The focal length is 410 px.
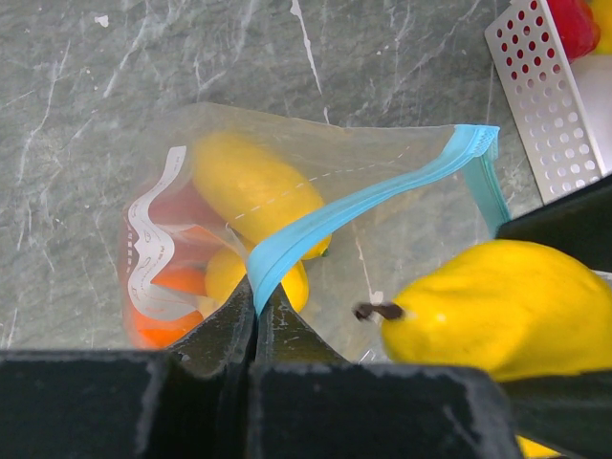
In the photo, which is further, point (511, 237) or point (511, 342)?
point (511, 237)

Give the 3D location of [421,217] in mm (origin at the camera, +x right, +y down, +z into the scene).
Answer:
(112, -12, 411)

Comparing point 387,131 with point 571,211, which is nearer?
point 571,211

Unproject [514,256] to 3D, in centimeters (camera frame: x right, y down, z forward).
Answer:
(7.0, 0.9, 14.2)

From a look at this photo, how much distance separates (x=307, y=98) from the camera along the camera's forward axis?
1.288ft

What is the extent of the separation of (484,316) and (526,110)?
1.209 feet

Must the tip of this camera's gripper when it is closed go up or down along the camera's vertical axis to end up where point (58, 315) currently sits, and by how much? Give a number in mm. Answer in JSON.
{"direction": "down", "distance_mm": 54}

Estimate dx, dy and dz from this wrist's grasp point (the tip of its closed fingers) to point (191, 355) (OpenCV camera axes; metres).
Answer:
(-0.006, 0.005, -0.073)

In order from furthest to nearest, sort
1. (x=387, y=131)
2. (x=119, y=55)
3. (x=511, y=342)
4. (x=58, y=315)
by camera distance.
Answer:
(x=387, y=131) → (x=119, y=55) → (x=58, y=315) → (x=511, y=342)

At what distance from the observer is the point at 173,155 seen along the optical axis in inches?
14.20

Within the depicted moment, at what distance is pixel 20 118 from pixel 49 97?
1.17 inches

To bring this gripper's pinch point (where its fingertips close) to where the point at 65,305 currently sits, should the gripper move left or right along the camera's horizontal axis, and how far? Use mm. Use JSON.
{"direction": "left", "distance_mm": 188}

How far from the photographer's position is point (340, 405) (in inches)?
1.26

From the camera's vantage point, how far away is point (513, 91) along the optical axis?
1.397 feet

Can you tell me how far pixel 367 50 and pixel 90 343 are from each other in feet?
1.221

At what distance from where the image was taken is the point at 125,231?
34.8 centimetres

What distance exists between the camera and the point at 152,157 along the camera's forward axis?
357 millimetres

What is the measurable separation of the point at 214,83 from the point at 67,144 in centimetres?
13.9

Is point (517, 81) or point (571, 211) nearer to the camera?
point (571, 211)

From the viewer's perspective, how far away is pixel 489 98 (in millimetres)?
436

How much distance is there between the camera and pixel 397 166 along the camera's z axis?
1.335ft

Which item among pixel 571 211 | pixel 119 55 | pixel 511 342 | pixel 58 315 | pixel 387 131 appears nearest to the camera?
pixel 511 342

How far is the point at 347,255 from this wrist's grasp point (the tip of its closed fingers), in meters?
0.249

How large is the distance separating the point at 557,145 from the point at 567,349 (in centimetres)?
33.4

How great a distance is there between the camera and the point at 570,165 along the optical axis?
390 millimetres

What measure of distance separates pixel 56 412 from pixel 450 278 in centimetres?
12.1

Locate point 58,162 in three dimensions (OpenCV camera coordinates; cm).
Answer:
(-21.2, -5.8, 34.0)
